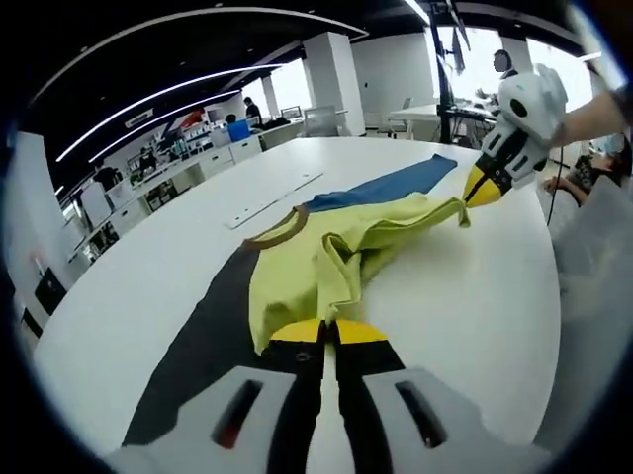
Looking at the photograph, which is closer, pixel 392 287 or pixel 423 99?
pixel 392 287

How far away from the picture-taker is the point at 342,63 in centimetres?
327.5

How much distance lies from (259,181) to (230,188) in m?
0.11

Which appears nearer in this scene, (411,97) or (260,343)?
(260,343)

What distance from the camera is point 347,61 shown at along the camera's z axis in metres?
3.34

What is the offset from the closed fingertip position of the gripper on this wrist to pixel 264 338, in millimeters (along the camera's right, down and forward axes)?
(-61, 60, 66)

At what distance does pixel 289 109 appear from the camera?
3915 millimetres

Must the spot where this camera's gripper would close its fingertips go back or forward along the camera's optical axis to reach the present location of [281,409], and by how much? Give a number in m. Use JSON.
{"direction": "back", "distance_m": 0.081}

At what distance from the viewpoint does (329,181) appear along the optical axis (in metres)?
0.51

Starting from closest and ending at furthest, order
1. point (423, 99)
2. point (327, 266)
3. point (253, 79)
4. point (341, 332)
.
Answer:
point (341, 332), point (327, 266), point (423, 99), point (253, 79)

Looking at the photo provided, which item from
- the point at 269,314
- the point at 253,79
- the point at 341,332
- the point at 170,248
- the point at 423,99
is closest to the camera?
the point at 341,332

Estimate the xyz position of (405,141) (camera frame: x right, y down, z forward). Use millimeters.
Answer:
(314, -361, 733)

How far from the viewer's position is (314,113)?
265.0 cm

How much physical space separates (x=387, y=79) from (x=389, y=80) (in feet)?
0.18

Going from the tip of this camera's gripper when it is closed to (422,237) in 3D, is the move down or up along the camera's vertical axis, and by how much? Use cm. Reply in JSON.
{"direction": "up", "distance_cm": 4.3}

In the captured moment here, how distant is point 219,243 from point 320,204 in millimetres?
214

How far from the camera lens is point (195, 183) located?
2290 mm

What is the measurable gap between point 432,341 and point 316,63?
4.92 m

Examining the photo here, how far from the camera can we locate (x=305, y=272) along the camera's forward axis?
0.866 ft

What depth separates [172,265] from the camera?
0.34m

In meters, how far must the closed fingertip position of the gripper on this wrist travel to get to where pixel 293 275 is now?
0.14

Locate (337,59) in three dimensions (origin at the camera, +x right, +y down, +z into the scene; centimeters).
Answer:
(23.8, -350.8, 315.6)

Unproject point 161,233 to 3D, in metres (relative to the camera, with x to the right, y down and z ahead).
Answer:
(-0.490, 0.004, 0.481)

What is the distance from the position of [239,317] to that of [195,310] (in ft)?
0.27

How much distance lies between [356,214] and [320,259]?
7.30 inches

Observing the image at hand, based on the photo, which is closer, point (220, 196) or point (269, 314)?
point (269, 314)

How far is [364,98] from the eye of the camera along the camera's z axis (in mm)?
4382
